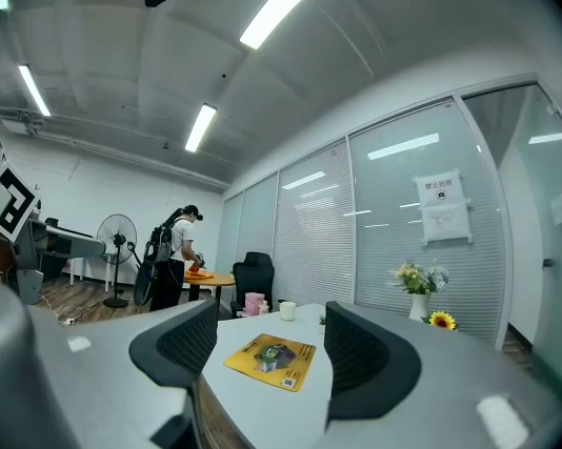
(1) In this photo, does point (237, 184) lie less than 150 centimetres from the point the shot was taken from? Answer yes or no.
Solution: No.
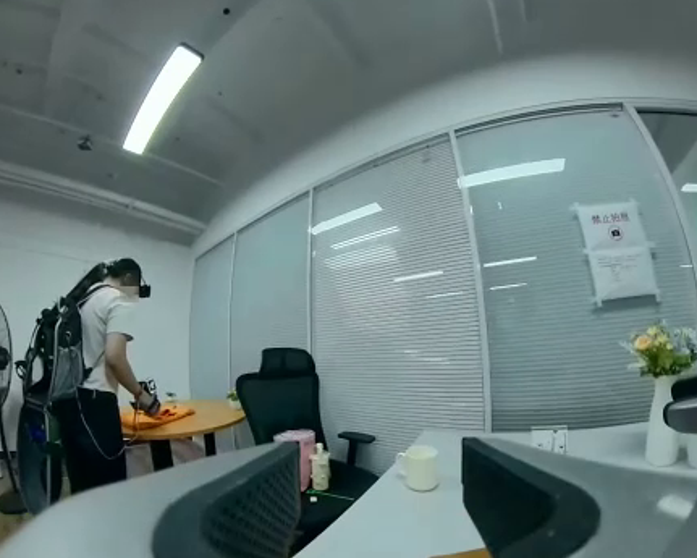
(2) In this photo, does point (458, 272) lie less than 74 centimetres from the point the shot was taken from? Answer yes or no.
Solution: No.
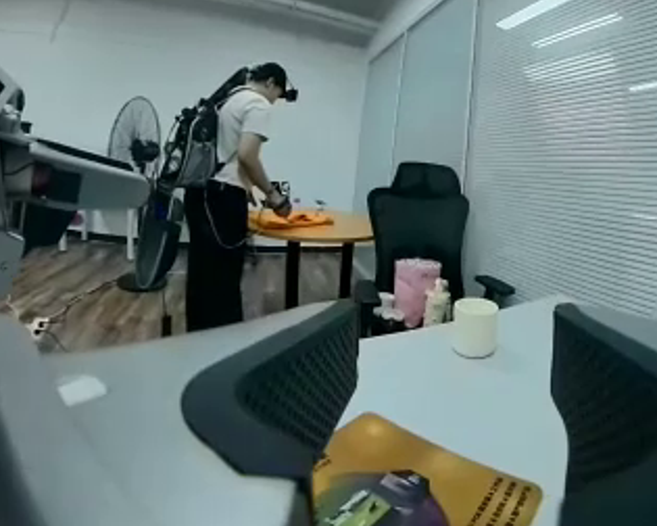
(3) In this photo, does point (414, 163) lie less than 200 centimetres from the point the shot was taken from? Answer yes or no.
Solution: Yes.
